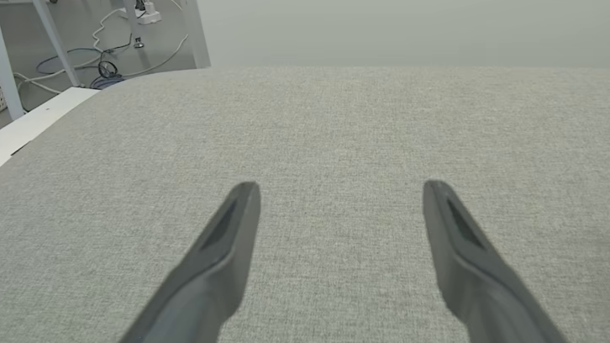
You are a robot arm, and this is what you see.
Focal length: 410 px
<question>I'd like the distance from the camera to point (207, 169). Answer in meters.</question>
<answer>0.307 meters.</answer>
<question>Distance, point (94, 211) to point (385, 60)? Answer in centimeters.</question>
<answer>53.9 centimeters.</answer>
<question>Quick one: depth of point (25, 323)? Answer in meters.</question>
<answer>0.223 meters.</answer>
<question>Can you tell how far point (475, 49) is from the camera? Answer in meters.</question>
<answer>0.649 meters.</answer>
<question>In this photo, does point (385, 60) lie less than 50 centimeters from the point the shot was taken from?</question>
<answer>Nope.</answer>
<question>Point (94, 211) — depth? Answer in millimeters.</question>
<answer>286 millimeters.</answer>
